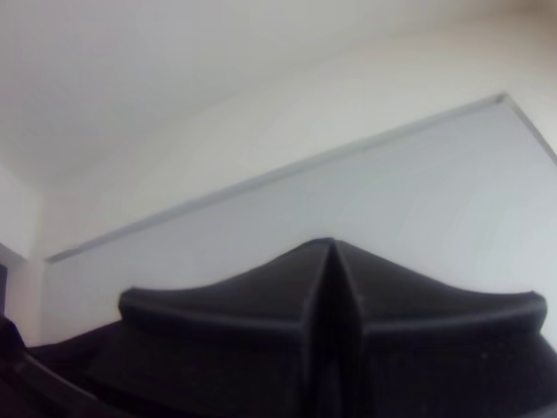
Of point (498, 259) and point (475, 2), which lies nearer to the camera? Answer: Closer: point (498, 259)
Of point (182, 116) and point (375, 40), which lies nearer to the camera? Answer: Closer: point (375, 40)
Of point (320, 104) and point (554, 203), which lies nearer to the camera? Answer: Closer: point (554, 203)
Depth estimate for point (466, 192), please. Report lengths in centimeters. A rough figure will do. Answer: I'd say 61 cm.
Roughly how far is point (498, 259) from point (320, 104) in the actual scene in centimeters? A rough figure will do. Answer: Around 63 cm.
